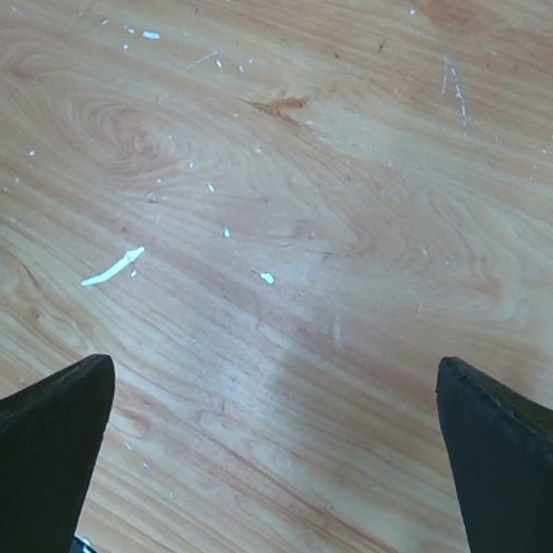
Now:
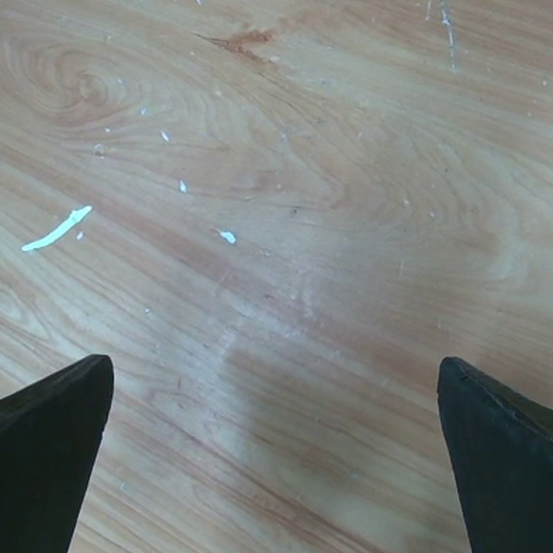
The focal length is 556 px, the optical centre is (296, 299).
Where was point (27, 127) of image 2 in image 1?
[87, 176]
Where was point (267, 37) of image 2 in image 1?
[302, 103]
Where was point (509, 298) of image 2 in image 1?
[513, 336]
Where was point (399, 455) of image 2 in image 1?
[417, 471]
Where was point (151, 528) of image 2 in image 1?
[197, 532]
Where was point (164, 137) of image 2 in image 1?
[210, 188]
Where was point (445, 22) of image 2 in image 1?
[458, 95]
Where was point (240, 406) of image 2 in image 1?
[277, 427]
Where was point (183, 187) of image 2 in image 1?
[226, 233]
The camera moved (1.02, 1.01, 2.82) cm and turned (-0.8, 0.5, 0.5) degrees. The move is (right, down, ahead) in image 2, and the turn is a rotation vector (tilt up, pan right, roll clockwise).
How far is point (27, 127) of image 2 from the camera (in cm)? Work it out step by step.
In image 1: (87, 176)
Lens distortion: small
With the camera's turn undone = (87, 176) rotated by (0.8, -0.5, -0.5) degrees = (80, 169)
Parallax in x = 80 - 27 = 53 px
Pixels from centre = 80 - 296 = -216 px
Depth = (focal length · move right - pixels from centre · move ahead) / parallax = (556 · 1.02 - (-216) · 2.82) / 53 = (567.12 - (-609.12)) / 53 = 1176.24 / 53 = 22.2 cm
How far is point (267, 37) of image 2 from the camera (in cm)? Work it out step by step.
In image 1: (302, 103)
Lens distortion: small
With the camera's turn undone = (302, 103) rotated by (0.8, -0.5, -0.5) degrees = (295, 94)
Parallax in y = 94 - 37 = 57 px
Pixels from centre = 94 - 299 = -205 px
Depth = (focal length · move down - pixels from centre · move ahead) / parallax = (556 · 1.01 - (-205) · 2.82) / 57 = (561.56 - (-578.1)) / 57 = 1139.66 / 57 = 20.0 cm
